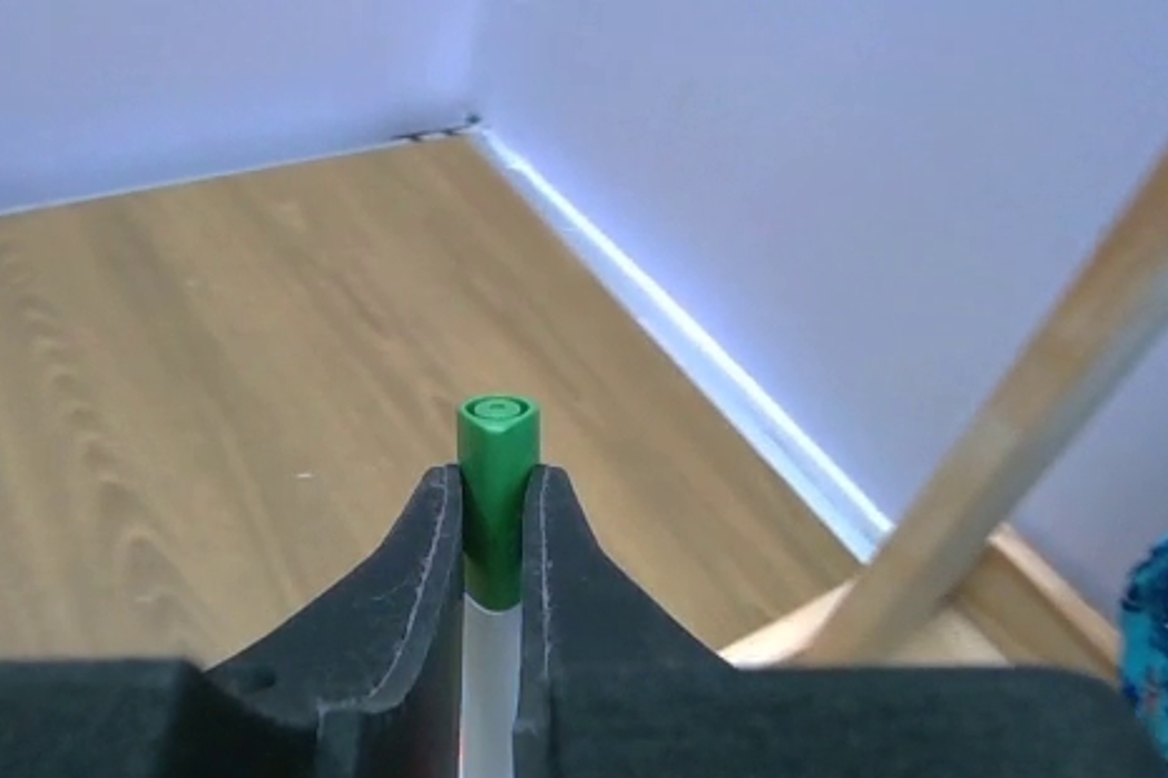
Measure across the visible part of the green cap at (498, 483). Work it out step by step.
Physical size ≈ 3.0 cm
Endpoints: (498, 397), (498, 608)
Apparent size = 608 − 397 = 211 px
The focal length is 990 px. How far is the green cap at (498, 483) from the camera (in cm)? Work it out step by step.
Distance = focal length × physical size / apparent size = 990 × 3.0 / 211 = 14.1 cm
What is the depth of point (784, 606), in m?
0.474
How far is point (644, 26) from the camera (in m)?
0.593
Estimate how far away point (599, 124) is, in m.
0.653
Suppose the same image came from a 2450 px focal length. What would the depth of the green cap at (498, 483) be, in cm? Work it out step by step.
Distance = focal length × physical size / apparent size = 2450 × 3.0 / 211 = 34.8 cm
